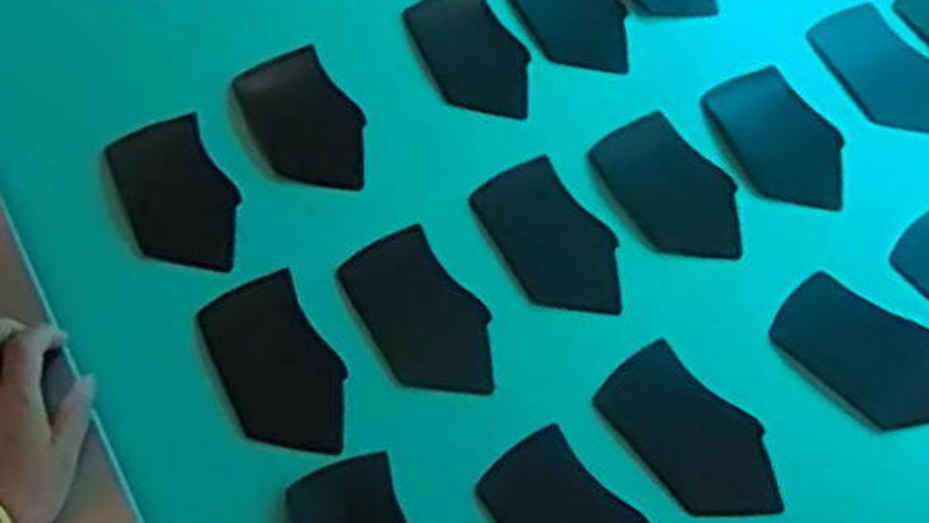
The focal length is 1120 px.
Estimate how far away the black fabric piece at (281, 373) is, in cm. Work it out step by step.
Opposite edges: (251, 281), (330, 454)
Real size ≈ 12.5 cm
Apparent size = √((330 − 251)² + (454 − 281)²) = 190 px
Distance = focal length × real size ÷ apparent size = 1120 × 12.5 ÷ 190 = 73.7 cm
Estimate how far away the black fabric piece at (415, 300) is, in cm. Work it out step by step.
Opposite edges: (391, 234), (485, 395)
Real size ≈ 12.7 cm
Apparent size = √((485 − 391)² + (395 − 234)²) = 186 px
Distance = focal length × real size ÷ apparent size = 1120 × 12.7 ÷ 186 = 76.5 cm
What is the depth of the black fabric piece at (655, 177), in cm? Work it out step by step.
Opposite edges: (611, 133), (738, 259)
Real size ≈ 13.1 cm
Apparent size = √((738 − 611)² + (259 − 133)²) = 179 px
Distance = focal length × real size ÷ apparent size = 1120 × 13.1 ÷ 179 = 82.0 cm
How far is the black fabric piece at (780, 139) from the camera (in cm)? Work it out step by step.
Opposite edges: (716, 86), (840, 208)
Real size ≈ 13.2 cm
Apparent size = √((840 − 716)² + (208 − 86)²) = 174 px
Distance = focal length × real size ÷ apparent size = 1120 × 13.2 ÷ 174 = 85.0 cm
